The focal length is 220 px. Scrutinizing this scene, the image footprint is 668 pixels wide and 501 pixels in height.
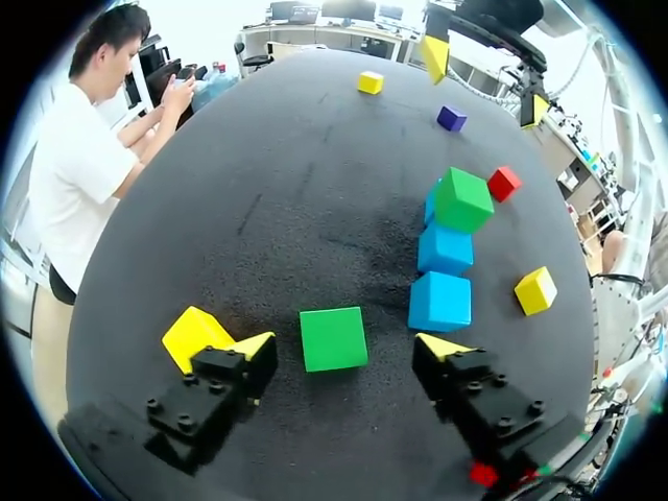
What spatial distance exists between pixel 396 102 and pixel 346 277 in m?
0.299

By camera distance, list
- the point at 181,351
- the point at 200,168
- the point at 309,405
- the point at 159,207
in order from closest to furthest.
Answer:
the point at 181,351
the point at 309,405
the point at 159,207
the point at 200,168

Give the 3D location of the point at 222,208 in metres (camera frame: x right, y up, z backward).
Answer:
(-0.100, 0.039, -0.159)

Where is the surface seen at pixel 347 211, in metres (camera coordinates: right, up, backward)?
(0.002, 0.035, -0.172)

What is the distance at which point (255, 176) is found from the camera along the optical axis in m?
0.177

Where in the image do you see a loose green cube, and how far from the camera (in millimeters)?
[334, 338], 104 millimeters

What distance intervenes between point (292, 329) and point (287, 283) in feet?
0.100

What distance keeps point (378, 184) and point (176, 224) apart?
183 mm

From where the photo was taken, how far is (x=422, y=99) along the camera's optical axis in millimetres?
308

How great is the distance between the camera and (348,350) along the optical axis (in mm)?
102

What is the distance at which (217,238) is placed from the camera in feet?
0.484

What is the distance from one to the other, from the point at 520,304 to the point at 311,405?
7.82 inches

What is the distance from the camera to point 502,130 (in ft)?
1.087

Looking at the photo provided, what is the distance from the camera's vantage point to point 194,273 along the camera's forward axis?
0.437ft

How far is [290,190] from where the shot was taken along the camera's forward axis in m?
0.174

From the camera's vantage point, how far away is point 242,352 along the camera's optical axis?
3.34 inches

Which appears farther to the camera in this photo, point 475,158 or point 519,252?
point 475,158

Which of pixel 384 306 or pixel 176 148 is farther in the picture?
pixel 176 148
